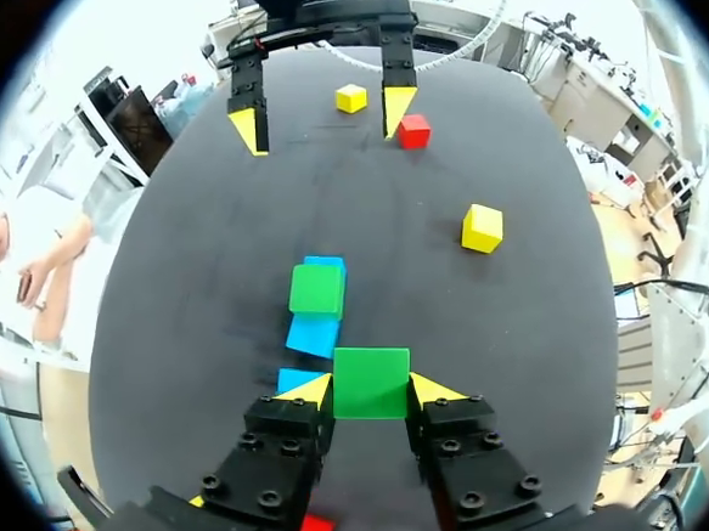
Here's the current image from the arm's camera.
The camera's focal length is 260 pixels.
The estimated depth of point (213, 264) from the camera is 23.3 cm.
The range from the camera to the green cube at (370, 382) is 9.7 cm.
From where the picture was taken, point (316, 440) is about 6.4 cm away.
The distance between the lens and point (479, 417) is 5.9 cm.
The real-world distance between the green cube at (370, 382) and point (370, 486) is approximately 13.9 cm.
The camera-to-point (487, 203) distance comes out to 24.6 cm.
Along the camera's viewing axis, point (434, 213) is 24.3 cm out.
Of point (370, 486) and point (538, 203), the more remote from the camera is point (538, 203).
